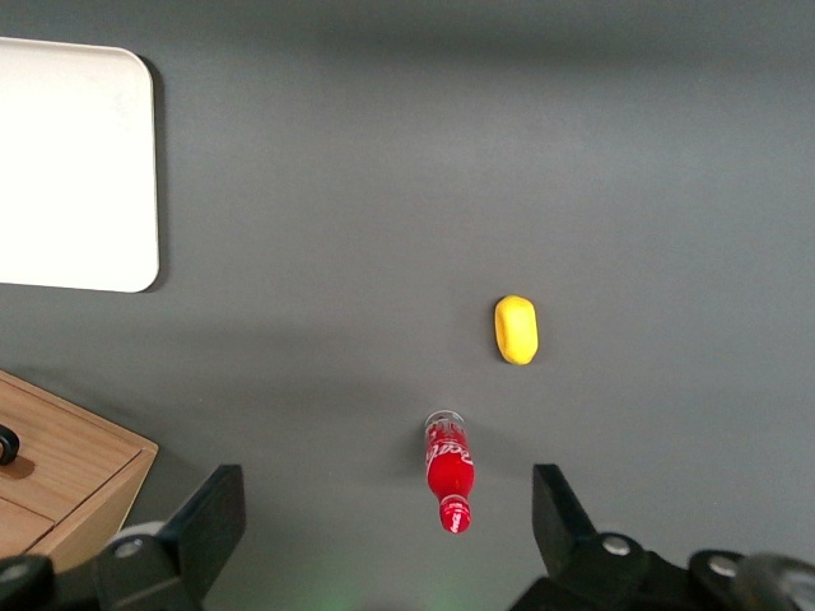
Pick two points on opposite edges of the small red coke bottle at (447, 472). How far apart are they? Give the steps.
Physical size ~ 5.0 cm
Opposite edges: (425, 473), (474, 471)
Apparent size = sqrt((474 - 425)**2 + (473 - 471)**2) = 49 px
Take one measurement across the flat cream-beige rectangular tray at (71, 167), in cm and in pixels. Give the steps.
Physical size ~ 27.0 cm
Opposite edges: (83, 45), (83, 288)
Apparent size = 288 - 45 = 243 px
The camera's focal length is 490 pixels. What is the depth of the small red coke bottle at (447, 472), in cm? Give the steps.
Depth = focal length * physical size / apparent size = 490 * 5.0 / 49 = 50.0 cm
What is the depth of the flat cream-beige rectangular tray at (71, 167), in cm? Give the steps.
Depth = focal length * physical size / apparent size = 490 * 27.0 / 243 = 54.4 cm
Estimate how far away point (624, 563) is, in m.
0.090
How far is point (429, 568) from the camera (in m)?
0.677
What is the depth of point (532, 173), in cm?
56.3
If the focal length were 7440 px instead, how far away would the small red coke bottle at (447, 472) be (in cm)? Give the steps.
Depth = focal length * physical size / apparent size = 7440 * 5.0 / 49 = 759.2 cm
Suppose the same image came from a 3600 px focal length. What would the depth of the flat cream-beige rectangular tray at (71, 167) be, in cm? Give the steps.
Depth = focal length * physical size / apparent size = 3600 * 27.0 / 243 = 400.0 cm
